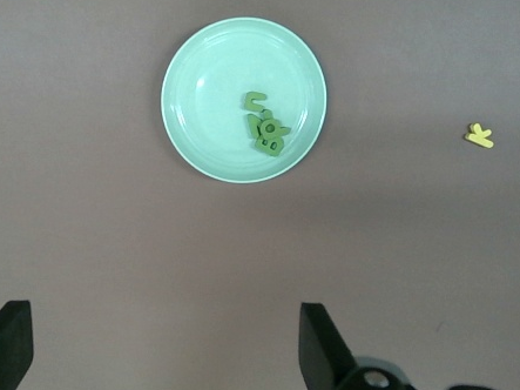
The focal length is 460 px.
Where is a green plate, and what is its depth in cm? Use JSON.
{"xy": [238, 56], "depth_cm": 56.2}
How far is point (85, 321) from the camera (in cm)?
62.7
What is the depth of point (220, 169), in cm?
57.4
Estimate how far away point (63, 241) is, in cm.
61.0
